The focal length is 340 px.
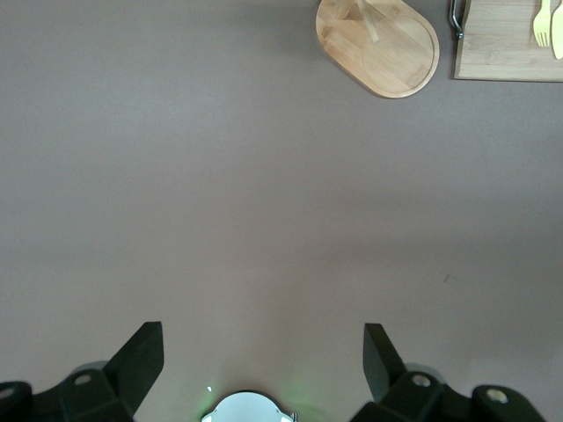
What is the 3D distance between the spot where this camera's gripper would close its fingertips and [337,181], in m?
0.47

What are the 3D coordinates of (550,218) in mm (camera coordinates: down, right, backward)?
(7, 493, -627)

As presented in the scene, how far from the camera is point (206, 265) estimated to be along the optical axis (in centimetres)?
63.8

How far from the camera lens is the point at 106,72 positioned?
1.861 ft

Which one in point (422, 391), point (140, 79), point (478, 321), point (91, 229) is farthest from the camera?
point (478, 321)

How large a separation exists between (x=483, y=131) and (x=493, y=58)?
0.12 meters

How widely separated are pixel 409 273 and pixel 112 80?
631 mm

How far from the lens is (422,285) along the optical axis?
0.65 meters

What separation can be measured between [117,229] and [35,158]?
0.18 m

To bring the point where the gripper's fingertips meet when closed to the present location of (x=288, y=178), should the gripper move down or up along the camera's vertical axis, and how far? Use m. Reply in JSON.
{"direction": "up", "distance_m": 0.128}

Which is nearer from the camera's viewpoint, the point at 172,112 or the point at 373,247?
the point at 172,112

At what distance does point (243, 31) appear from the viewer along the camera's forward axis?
557mm

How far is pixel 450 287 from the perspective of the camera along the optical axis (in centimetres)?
65.2

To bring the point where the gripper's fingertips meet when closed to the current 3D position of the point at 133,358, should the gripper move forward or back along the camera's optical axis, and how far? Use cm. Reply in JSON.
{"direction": "back", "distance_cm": 4.2}

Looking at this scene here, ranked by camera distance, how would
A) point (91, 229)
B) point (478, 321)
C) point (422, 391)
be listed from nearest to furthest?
point (422, 391) < point (91, 229) < point (478, 321)

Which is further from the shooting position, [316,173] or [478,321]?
[478,321]

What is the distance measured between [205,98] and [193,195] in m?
0.17

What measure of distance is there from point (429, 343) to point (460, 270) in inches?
6.31

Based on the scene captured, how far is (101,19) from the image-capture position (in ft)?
1.81

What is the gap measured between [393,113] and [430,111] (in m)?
0.06

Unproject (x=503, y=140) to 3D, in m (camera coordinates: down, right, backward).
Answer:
(-0.132, 0.388, -0.598)

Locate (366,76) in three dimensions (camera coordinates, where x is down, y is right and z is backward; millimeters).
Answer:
(-230, 136, -565)

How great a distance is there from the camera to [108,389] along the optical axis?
0.329 feet

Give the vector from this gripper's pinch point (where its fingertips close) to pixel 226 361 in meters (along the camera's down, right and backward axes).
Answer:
(0.232, -0.105, -0.515)

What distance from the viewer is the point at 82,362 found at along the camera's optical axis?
26.65 inches

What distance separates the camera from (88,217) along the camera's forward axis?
2.022ft
